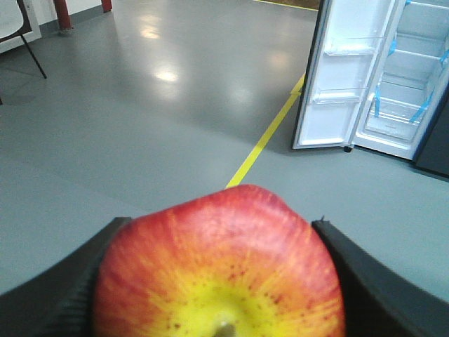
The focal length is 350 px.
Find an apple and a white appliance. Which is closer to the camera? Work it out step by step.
Apple: at (226, 262), depth ≈ 8.5 cm
White appliance: at (376, 81), depth ≈ 190.4 cm
Comparison: 8.5 < 190.4
Closer: apple
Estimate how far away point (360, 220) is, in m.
1.711
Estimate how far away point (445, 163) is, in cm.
191.4
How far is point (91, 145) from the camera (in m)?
2.111
